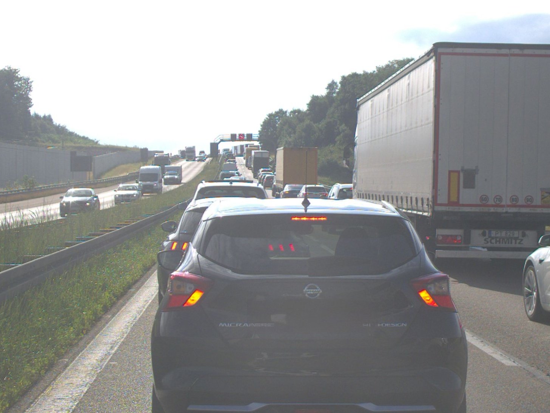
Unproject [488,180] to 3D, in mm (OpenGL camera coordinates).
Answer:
(3633, 442, -22081)

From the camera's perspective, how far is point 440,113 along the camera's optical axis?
2260 cm

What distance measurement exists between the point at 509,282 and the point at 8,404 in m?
14.0

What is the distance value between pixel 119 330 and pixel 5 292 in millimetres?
2184

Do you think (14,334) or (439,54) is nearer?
(14,334)

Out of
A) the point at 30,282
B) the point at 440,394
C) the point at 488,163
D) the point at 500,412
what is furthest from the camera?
the point at 488,163

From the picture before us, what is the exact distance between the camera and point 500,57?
22040 millimetres

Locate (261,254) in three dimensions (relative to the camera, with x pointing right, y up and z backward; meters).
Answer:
(-0.07, -0.25, -6.74)

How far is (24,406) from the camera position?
9198 mm

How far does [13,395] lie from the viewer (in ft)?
30.4

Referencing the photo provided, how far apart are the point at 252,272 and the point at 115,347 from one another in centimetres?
598

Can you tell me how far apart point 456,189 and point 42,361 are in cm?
1271

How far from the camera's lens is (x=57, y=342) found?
38.1 ft

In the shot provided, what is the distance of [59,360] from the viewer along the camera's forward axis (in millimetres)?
11073

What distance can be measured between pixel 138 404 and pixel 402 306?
3.03 meters

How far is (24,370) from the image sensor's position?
9.50m

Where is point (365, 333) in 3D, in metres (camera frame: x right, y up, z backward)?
(0.46, -0.65, -6.66)

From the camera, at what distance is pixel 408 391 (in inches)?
261

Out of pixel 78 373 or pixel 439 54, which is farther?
pixel 439 54

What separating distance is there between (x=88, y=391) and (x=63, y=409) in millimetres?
792

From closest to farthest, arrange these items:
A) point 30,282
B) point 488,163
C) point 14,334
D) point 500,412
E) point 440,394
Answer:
point 440,394, point 500,412, point 14,334, point 30,282, point 488,163

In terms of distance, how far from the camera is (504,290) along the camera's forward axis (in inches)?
787
